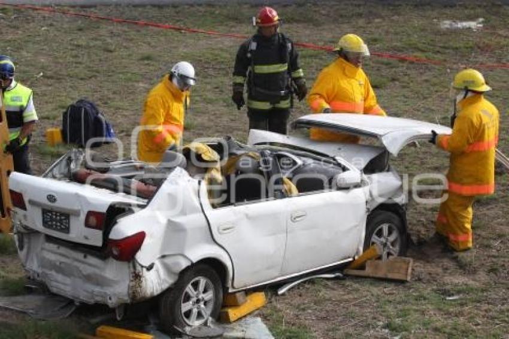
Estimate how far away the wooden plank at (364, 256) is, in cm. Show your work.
Endpoints: (347, 268), (381, 246)
Actual size ≈ 34.9 cm
Size in the image = √((381 − 347)² + (268 − 246)²) = 40 px
Focal length ≈ 1330 px
Depth = focal length × actual size / size in the image = 1330 × 34.9 / 40 = 1160.4 cm
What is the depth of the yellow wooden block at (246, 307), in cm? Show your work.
Endpoints: (220, 319), (265, 295)
Actual size ≈ 38.7 cm
Size in the image = √((265 − 220)² + (319 − 295)²) = 51 px
Depth = focal length × actual size / size in the image = 1330 × 38.7 / 51 = 1009.2 cm
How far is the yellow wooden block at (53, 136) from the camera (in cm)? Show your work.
Endpoints: (53, 127), (53, 145)
Actual size ≈ 22.8 cm
Size in the image = 145 − 127 = 18 px
Depth = focal length × actual size / size in the image = 1330 × 22.8 / 18 = 1684.7 cm
